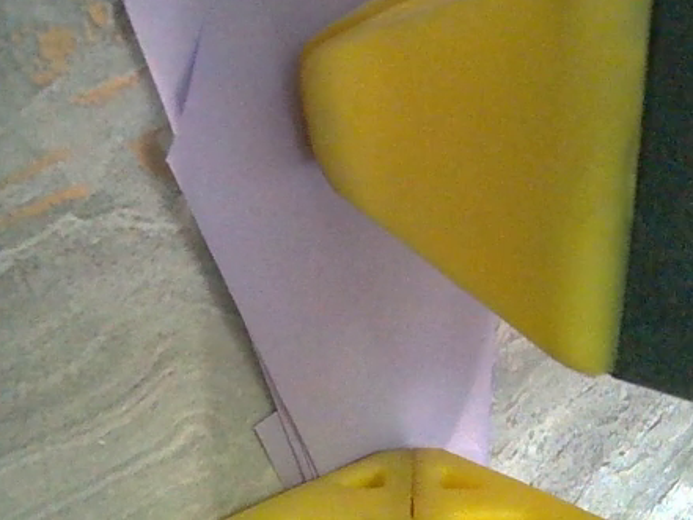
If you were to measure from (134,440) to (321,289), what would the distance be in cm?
2.7

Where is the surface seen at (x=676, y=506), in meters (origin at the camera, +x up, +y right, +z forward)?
(-0.071, 0.094, 0.168)

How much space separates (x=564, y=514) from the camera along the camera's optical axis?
2.68 inches

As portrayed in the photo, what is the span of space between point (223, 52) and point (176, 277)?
24mm

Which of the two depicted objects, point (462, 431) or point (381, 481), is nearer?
point (381, 481)

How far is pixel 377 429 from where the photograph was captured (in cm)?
9.0

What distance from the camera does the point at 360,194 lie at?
65 millimetres

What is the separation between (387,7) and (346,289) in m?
0.036

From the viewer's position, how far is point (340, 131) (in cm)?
6.4

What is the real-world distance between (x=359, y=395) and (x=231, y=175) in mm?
36

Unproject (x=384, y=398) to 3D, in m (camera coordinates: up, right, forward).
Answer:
(-0.020, 0.006, 0.089)

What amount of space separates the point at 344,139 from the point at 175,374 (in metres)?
0.032

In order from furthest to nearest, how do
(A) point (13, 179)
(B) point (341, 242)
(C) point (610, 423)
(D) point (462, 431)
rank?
(C) point (610, 423) > (D) point (462, 431) > (B) point (341, 242) > (A) point (13, 179)

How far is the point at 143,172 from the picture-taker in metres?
0.063

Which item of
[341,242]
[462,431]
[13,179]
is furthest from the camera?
[462,431]

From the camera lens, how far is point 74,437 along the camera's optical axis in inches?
2.54

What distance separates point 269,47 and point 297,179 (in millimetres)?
15

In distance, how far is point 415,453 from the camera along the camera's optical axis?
0.087 metres

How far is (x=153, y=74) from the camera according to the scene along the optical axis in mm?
62

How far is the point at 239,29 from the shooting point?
66 mm

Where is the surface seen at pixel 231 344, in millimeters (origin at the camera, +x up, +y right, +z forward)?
(-10, -13, 73)

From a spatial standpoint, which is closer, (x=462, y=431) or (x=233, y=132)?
(x=233, y=132)
